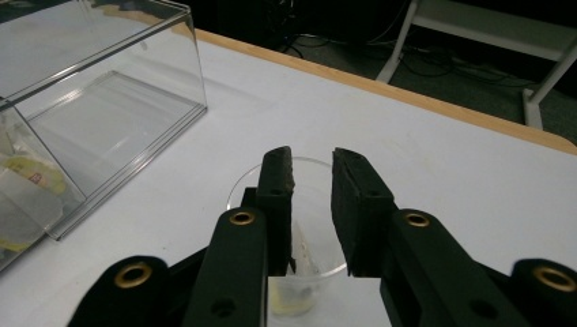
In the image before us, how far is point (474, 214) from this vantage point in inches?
10.33

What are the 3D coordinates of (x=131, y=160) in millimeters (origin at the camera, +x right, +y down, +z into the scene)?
(-139, -3, 262)

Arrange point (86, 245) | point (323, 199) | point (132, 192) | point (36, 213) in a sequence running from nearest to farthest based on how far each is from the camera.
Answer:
point (323, 199) → point (36, 213) → point (86, 245) → point (132, 192)

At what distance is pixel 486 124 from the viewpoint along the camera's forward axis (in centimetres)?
37.7

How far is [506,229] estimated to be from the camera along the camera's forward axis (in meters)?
0.25

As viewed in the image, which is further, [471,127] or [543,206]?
[471,127]

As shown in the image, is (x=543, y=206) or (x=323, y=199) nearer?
(x=323, y=199)

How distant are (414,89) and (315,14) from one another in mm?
788

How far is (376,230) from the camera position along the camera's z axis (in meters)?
0.08

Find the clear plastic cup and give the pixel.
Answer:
[300, 224]

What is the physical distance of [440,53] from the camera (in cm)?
186.3

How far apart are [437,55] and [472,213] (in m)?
1.92

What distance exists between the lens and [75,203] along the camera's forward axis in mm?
226

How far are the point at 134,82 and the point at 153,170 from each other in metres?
0.08

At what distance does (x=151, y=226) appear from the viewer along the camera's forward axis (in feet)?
0.78

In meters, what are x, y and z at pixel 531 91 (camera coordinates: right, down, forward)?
(1.314, -0.385, 1.585)

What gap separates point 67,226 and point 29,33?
0.20m

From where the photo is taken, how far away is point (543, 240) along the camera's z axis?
248 mm
